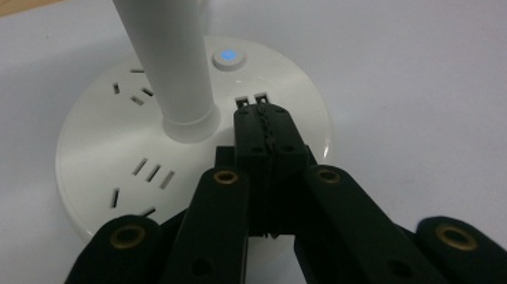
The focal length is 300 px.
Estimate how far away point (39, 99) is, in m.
0.182
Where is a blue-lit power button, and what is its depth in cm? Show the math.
Position in the image: (230, 58)
Edges: (213, 58), (245, 58)
Span in the image = 245 − 213 = 32 px
Real span ≈ 1.5 cm
Depth = focal length × real span ÷ span in the image = 300 × 1.5 ÷ 32 = 14.1 cm
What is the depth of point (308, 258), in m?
0.071
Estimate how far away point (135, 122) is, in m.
0.128
